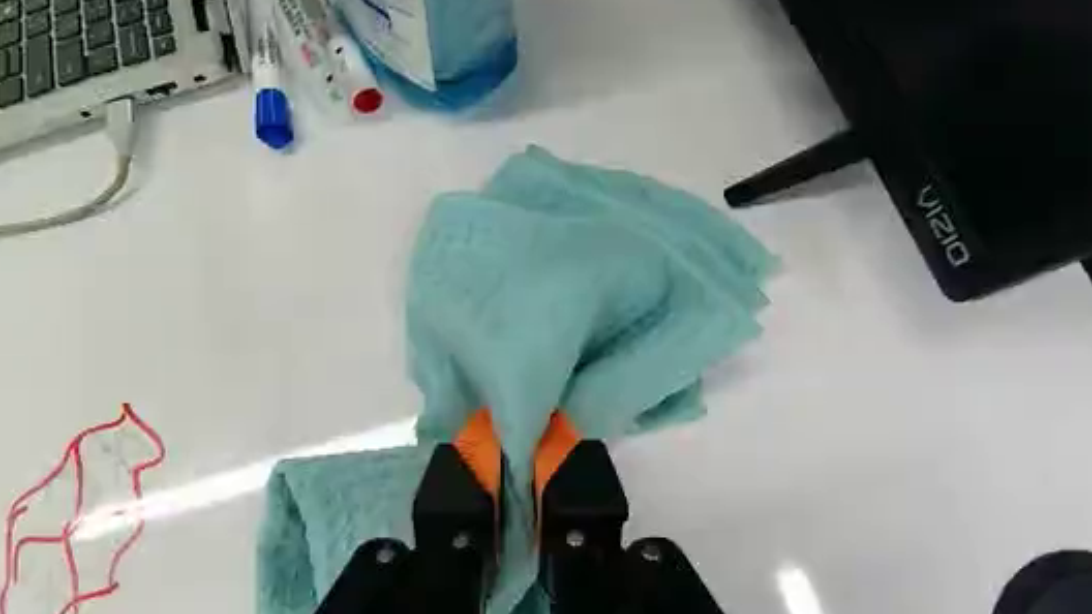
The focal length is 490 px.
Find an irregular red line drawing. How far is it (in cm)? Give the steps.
Position in the image: (71, 457)
Endpoints: (0, 611), (162, 443)
Size in pixels = sqrt((162 - 0)**2 + (611 - 443)**2) = 233 px
Physical size ~ 9.7 cm
Distance = focal length * physical size / size in pixels = 490 * 9.7 / 233 = 20.4 cm
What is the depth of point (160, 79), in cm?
26.2
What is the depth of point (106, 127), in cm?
26.9
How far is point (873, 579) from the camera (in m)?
0.20
